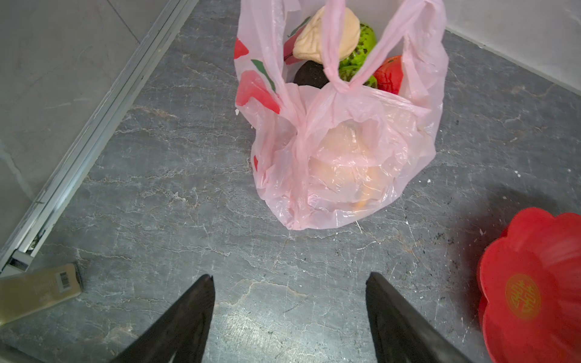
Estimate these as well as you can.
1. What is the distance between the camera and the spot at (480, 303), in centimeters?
27.7
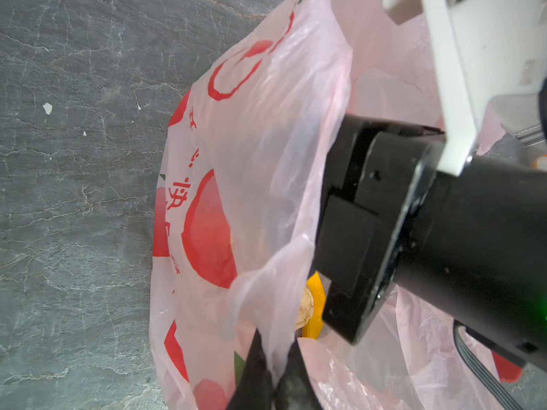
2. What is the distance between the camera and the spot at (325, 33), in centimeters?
7.0
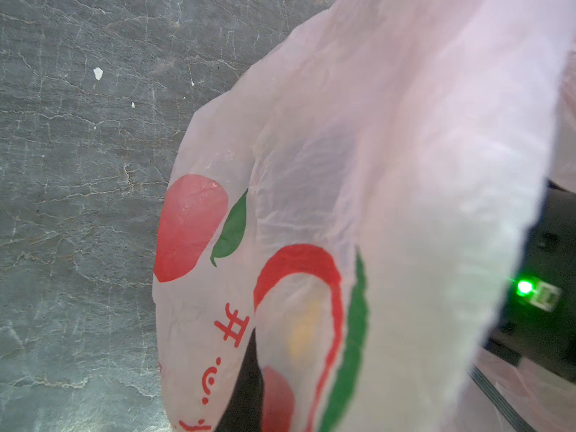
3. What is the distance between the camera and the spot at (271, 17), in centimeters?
26.3
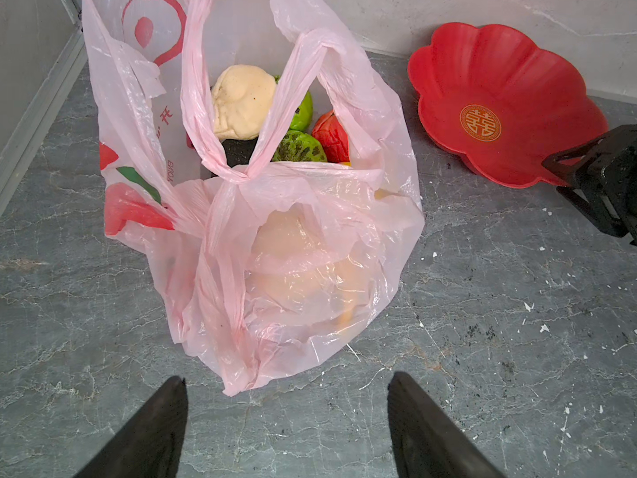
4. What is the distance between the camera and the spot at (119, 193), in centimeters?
17.0
